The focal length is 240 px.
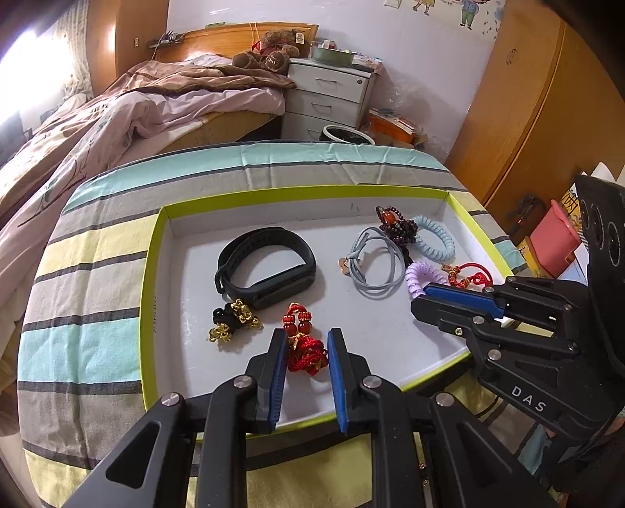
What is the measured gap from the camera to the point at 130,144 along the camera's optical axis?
17.75 inches

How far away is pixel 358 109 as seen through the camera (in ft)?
3.061

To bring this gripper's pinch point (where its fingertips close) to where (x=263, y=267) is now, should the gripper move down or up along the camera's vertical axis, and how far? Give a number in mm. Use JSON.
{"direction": "up", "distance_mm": 39}

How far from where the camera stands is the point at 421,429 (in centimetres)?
6.2

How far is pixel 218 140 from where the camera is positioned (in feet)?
2.458

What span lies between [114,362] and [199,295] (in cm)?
7.6

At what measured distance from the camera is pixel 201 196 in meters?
0.202

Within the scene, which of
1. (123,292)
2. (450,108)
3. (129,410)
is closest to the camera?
(129,410)

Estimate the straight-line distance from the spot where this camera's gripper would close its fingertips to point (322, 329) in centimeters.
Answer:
1.6

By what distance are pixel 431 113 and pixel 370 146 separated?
1.319 m

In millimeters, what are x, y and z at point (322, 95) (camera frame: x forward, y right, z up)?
(917, 62, 851)

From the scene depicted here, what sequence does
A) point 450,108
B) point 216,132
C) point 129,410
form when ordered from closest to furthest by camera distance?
point 129,410, point 216,132, point 450,108

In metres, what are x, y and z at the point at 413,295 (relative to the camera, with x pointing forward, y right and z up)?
(0.153, 0.071, -0.015)

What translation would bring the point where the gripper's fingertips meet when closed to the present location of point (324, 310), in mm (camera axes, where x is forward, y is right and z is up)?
(22, 9, 12)

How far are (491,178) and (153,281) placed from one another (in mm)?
1045

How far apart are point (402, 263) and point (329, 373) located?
107mm

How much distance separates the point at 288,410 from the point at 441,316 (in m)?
0.103

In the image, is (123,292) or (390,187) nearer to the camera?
(123,292)

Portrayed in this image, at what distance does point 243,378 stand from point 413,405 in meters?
0.062

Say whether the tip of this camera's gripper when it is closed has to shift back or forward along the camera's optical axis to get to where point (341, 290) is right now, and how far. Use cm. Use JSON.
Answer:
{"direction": "forward", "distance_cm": 3.2}

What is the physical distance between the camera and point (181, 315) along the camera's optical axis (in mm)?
134

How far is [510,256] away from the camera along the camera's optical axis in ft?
0.761

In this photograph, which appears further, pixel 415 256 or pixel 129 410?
pixel 415 256

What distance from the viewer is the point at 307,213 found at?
0.192m

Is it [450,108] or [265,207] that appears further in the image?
[450,108]

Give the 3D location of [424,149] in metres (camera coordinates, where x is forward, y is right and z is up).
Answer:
(1.316, 0.767, 0.829)

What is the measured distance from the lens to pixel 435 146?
1277 mm
